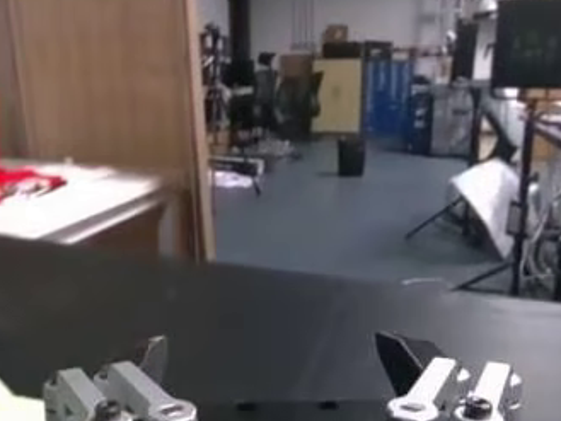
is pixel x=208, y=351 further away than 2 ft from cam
No
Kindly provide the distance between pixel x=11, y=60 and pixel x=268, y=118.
Approx. 17.9 ft
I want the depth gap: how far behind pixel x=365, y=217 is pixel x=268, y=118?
Approx. 9.6 ft
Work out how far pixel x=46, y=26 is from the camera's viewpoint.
Approx. 5.0 ft
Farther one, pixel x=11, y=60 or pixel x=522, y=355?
Pixel x=11, y=60
